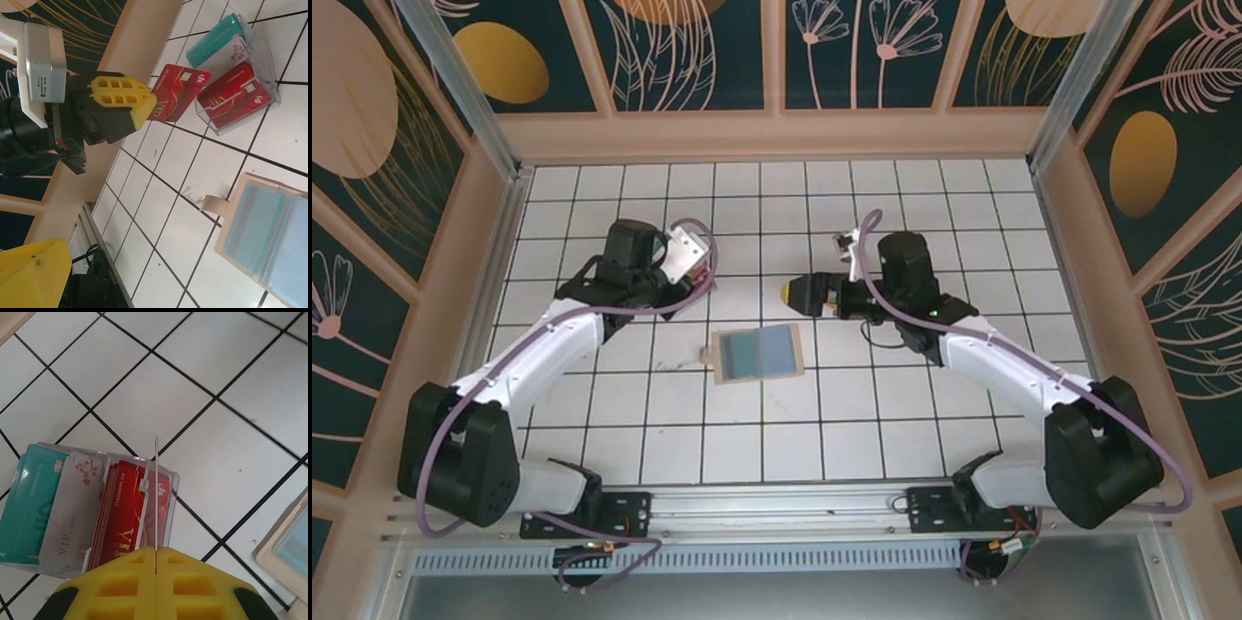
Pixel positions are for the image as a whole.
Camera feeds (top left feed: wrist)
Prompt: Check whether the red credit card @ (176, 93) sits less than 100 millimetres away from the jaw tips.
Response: nope

